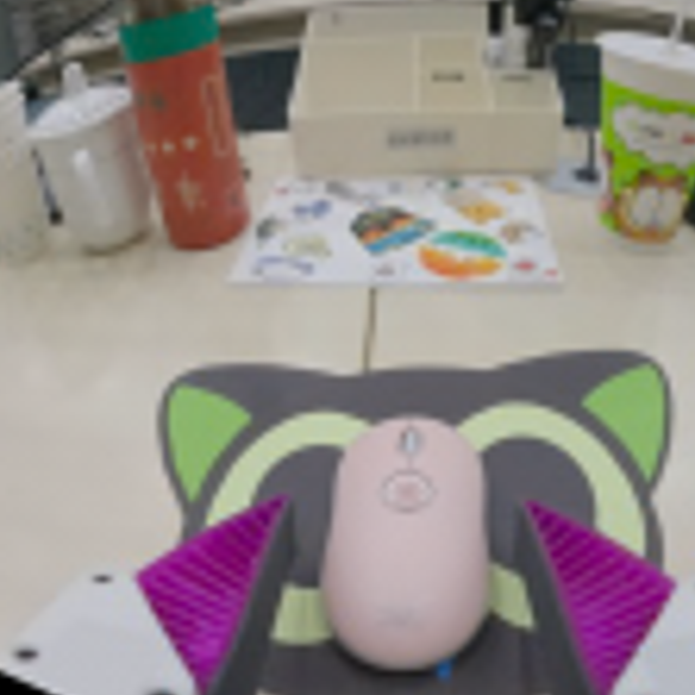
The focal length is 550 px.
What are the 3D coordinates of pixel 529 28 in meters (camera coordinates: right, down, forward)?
(0.145, -0.262, 0.378)

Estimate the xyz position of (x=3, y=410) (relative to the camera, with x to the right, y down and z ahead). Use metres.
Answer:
(-0.208, 0.042, 0.279)

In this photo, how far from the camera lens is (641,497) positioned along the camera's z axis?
0.664 feet

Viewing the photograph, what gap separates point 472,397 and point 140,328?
0.201 m

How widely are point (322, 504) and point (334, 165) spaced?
29.1 cm

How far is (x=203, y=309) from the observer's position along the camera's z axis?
32.9 centimetres

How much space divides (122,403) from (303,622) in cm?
15.5

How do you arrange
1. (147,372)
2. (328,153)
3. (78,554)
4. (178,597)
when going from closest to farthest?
1. (178,597)
2. (78,554)
3. (147,372)
4. (328,153)

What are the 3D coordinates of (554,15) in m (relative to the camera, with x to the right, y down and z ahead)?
(0.173, -0.285, 0.385)

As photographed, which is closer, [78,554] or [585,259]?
[78,554]

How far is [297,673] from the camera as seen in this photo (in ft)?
0.561

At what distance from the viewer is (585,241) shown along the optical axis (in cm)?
34.2

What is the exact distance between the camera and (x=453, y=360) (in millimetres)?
277

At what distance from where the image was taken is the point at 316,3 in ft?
4.075

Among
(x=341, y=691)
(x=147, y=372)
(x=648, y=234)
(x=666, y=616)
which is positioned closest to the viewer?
(x=666, y=616)

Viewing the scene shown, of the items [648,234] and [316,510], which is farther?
[648,234]

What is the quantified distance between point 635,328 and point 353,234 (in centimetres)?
19.5

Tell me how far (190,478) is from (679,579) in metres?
0.212

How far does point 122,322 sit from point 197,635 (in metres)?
0.266

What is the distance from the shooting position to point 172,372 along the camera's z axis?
29.2 centimetres

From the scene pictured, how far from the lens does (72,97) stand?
1.070 feet

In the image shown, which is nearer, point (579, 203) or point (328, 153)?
point (579, 203)

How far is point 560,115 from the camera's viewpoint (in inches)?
14.96
